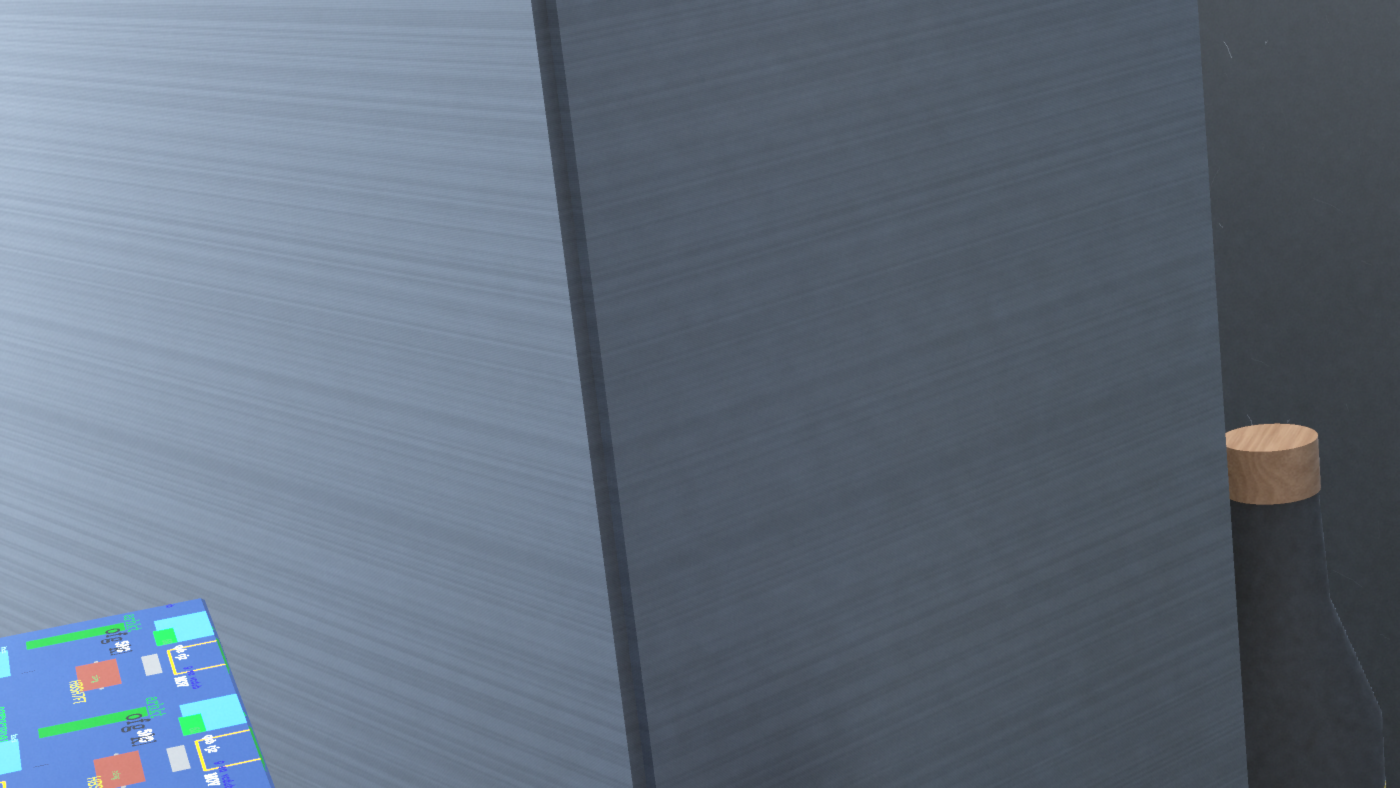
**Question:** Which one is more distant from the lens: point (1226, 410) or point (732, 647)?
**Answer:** point (1226, 410)

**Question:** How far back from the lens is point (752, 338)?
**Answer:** 541 mm

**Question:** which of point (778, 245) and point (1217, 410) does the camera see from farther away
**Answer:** point (1217, 410)

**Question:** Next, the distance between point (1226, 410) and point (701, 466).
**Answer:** 733 mm

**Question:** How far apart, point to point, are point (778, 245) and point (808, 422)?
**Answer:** 40 mm

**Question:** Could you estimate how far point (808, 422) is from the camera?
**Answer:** 554 mm

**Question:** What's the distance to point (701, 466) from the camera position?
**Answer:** 537 mm

